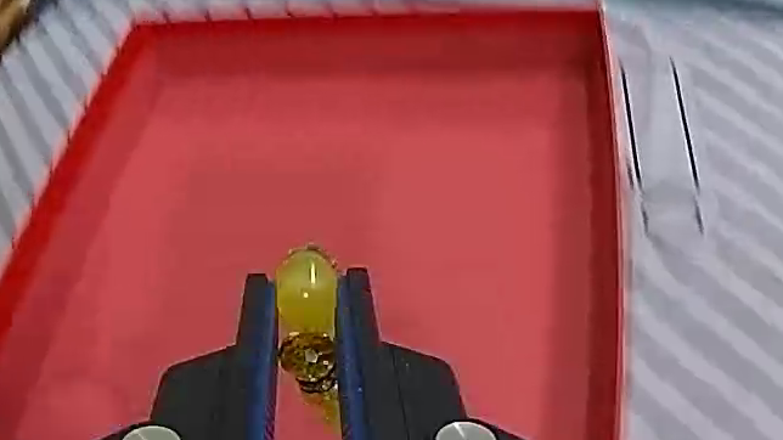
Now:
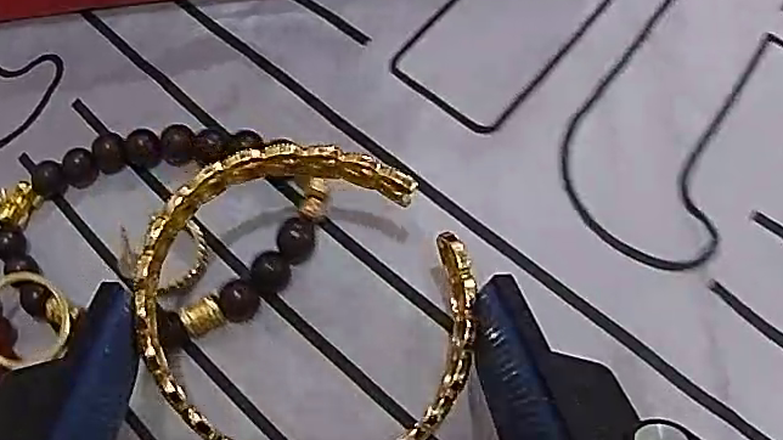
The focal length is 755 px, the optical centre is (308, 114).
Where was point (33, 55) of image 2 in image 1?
out of view
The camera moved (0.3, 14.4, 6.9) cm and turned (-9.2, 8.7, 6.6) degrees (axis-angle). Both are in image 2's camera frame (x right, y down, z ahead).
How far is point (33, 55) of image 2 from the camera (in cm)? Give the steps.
Same point in image 1: out of view, so can't triangulate
Depth ≈ 18.9 cm
